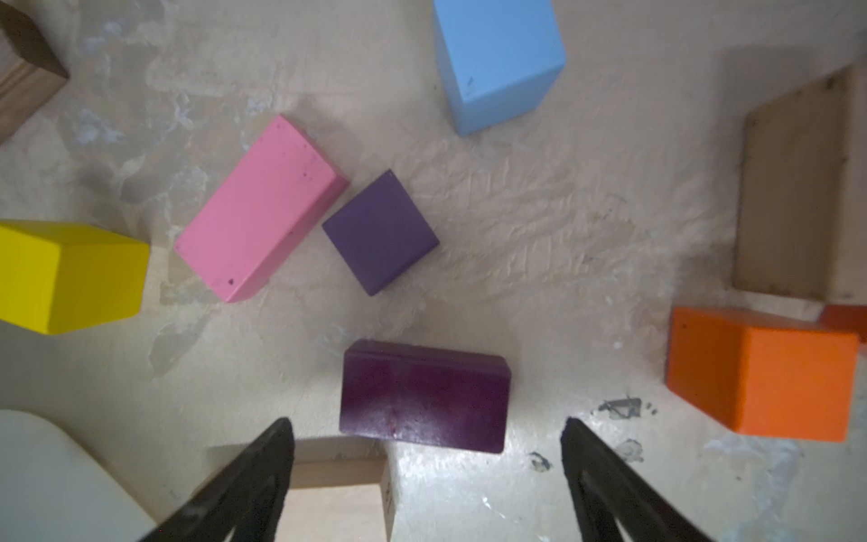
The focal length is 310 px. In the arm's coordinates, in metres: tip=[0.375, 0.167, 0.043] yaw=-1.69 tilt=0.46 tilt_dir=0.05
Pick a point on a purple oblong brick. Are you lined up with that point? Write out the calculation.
Purple oblong brick: pixel (424, 396)
Spot straight below the gripper: (434, 418)
Gap right in the image ≈ -0.004 m
Gap up in the image ≈ 0.008 m
Image right, in the arm's axes = (cos(yaw), sin(yaw)) = (cos(-1.69), sin(-1.69)) = (-0.119, -0.993)
Image up, in the arm's axes = (-sin(yaw), cos(yaw)) = (0.993, -0.119)
Move = gap right × image right + gap up × image up = -0.004 × (-0.119, -0.993) + 0.008 × (0.993, -0.119) = (0.008, 0.003) m
New position = tip + move = (0.375, 0.167) + (0.008, 0.003) = (0.383, 0.170) m
Length of the move = √(0.008² + 0.003²) = 0.009 m
Lined up (within 0.02 m)? 0.009 < 0.02, so yes
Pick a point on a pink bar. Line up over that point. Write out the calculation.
Pink bar: pixel (261, 211)
Spot straight below the gripper: (434, 418)
Gap right in the image ≈ -0.062 m
Gap up in the image ≈ 0.069 m
Image right, in the arm's axes = (cos(yaw), sin(yaw)) = (cos(-1.69), sin(-1.69)) = (-0.119, -0.993)
Image up, in the arm's axes = (-sin(yaw), cos(yaw)) = (0.993, -0.119)
Move = gap right × image right + gap up × image up = -0.062 × (-0.119, -0.993) + 0.069 × (0.993, -0.119) = (0.076, 0.053) m
New position = tip + move = (0.375, 0.167) + (0.076, 0.053) = (0.451, 0.220) m
Length of the move = √(0.076² + 0.053²) = 0.093 m
Lined up before moving (within 0.02 m)? 0.093 ≥ 0.02, so no
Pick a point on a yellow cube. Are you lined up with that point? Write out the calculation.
Yellow cube: pixel (70, 276)
Spot straight below the gripper: (434, 418)
Gap right in the image ≈ -0.123 m
Gap up in the image ≈ 0.048 m
Image right, in the arm's axes = (cos(yaw), sin(yaw)) = (cos(-1.69), sin(-1.69)) = (-0.119, -0.993)
Image up, in the arm's axes = (-sin(yaw), cos(yaw)) = (0.993, -0.119)
Move = gap right × image right + gap up × image up = -0.123 × (-0.119, -0.993) + 0.048 × (0.993, -0.119) = (0.062, 0.116) m
New position = tip + move = (0.375, 0.167) + (0.062, 0.116) = (0.437, 0.283) m
Length of the move = √(0.062² + 0.116²) = 0.132 m
Lined up (within 0.02 m)? 0.132 ≥ 0.02, so no
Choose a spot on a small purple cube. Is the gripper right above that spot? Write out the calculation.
Small purple cube: pixel (379, 233)
Spot straight below the gripper: (434, 418)
Gap right in the image ≈ -0.020 m
Gap up in the image ≈ 0.062 m
Image right, in the arm's axes = (cos(yaw), sin(yaw)) = (cos(-1.69), sin(-1.69)) = (-0.119, -0.993)
Image up, in the arm's axes = (-sin(yaw), cos(yaw)) = (0.993, -0.119)
Move = gap right × image right + gap up × image up = -0.020 × (-0.119, -0.993) + 0.062 × (0.993, -0.119) = (0.064, 0.012) m
New position = tip + move = (0.375, 0.167) + (0.064, 0.012) = (0.439, 0.179) m
Length of the move = √(0.064² + 0.012²) = 0.065 m
Lined up (within 0.02 m)? 0.065 ≥ 0.02, so no
